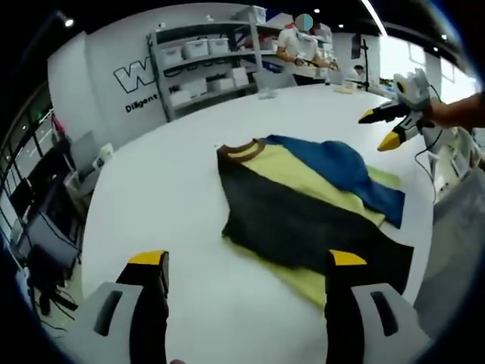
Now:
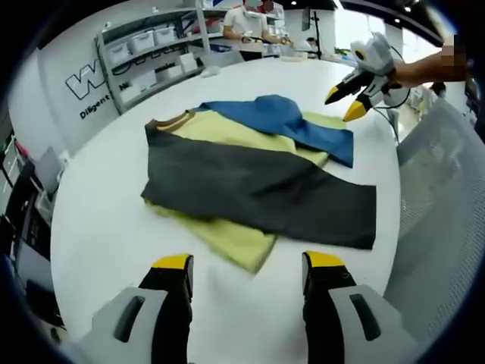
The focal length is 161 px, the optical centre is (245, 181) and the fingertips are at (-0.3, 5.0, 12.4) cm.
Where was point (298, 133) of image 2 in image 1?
[365, 192]
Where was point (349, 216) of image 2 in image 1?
[391, 272]
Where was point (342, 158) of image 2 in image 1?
[394, 220]
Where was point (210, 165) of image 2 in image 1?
[294, 216]
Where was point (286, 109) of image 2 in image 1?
[354, 163]
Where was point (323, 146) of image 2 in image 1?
[383, 208]
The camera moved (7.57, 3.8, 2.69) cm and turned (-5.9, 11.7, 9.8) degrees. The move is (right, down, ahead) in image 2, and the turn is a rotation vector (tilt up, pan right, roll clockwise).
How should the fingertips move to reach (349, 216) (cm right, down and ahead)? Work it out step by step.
Same point in image 1: (391, 272)
Lens distortion: too large to triangulate
Estimated depth ≈ 14.7 cm
Right of the camera ≈ 11.4 cm
Down from the camera ≈ 3.8 cm
Offset = (right, down, depth) - fingertips = (11.4, 3.8, 14.7) - (-0.3, 5.0, 12.4) = (11.7, -1.2, 2.3) cm
Between the fingers? no
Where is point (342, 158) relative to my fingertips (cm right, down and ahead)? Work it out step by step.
Same point in image 1: (394, 220)
Lens distortion: too large to triangulate
Estimated depth ≈ 20.0 cm
Right of the camera ≈ 13.9 cm
Down from the camera ≈ -3.3 cm
Offset = (right, down, depth) - fingertips = (13.9, -3.3, 20.0) - (-0.3, 5.0, 12.4) = (14.2, -8.3, 7.6) cm
Between the fingers? no
